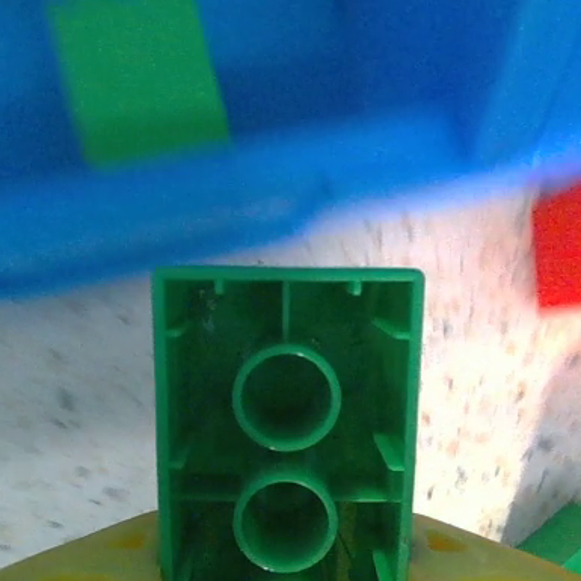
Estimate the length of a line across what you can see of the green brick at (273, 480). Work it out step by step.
Actual span ≈ 3.2 cm
Edges: (159, 480), (411, 480)
Span in pixels = 411 - 159 = 252 px
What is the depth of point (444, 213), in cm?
17.0
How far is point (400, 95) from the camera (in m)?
0.13
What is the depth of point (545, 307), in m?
0.17
